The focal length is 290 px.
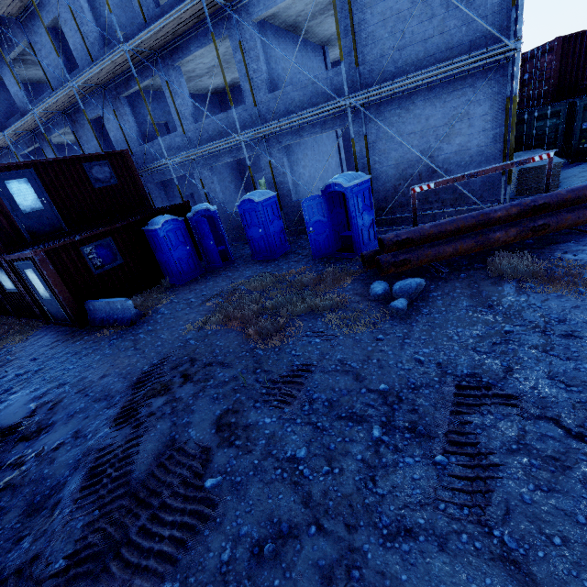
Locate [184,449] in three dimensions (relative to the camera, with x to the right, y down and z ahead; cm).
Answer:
(-154, 222, 417)

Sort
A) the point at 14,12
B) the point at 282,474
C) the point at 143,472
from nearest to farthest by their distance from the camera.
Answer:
the point at 282,474
the point at 143,472
the point at 14,12

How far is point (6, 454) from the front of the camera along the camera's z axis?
5.05m

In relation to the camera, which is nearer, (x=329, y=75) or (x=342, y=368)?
(x=342, y=368)

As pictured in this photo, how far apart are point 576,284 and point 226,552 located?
679 cm

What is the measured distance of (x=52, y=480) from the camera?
440cm

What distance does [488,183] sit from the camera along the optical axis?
30.9 ft

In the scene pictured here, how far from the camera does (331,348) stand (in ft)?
17.7

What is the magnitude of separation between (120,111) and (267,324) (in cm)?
1507

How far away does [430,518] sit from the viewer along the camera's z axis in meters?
2.74

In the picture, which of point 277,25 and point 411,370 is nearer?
point 411,370

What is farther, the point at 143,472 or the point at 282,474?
the point at 143,472

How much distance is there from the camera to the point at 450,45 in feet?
27.2

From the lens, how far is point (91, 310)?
917cm

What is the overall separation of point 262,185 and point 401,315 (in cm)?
2574

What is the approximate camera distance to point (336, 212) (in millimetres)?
9531

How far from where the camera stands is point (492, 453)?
312 cm

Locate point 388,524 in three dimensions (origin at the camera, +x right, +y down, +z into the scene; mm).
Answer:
(901, 2189, 2785)

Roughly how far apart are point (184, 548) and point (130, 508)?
3.36 ft

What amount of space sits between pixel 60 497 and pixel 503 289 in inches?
319

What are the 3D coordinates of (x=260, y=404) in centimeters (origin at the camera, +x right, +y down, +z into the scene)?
(-51, 172, 457)

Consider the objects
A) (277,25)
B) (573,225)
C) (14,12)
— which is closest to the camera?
(573,225)

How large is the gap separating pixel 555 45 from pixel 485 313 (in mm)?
16381
